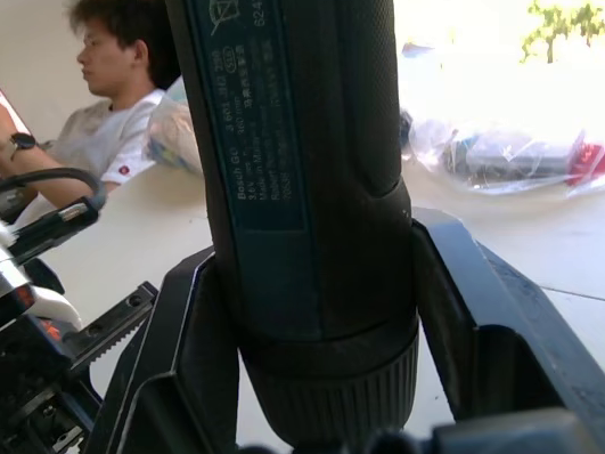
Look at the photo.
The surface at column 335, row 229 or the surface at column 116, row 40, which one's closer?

surface at column 335, row 229

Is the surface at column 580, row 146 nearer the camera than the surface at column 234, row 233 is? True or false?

false

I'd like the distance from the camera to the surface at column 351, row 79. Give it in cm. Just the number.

6.3

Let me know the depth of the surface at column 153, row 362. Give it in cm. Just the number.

6.1

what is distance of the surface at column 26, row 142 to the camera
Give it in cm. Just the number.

88.5

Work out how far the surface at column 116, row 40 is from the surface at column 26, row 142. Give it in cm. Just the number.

28.0

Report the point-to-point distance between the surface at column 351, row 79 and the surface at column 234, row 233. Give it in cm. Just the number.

3.0

